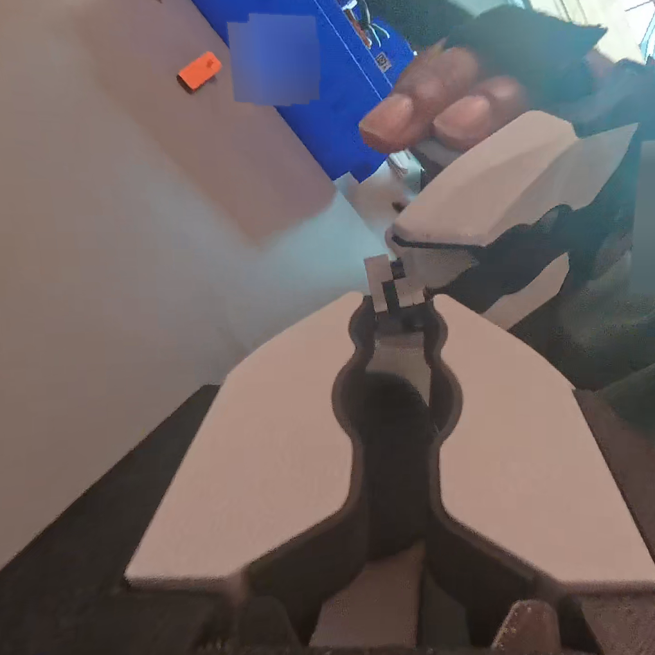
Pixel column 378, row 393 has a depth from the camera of 389 millimetres.
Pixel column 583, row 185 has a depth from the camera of 151 millimetres.
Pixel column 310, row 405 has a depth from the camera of 90 millimetres.
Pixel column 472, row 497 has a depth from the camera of 71 millimetres.
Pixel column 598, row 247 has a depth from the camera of 191 millimetres.
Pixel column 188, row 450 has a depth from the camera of 84 millimetres.
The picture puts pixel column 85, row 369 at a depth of 235 millimetres.
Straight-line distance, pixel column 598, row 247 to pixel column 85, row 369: 217 millimetres.
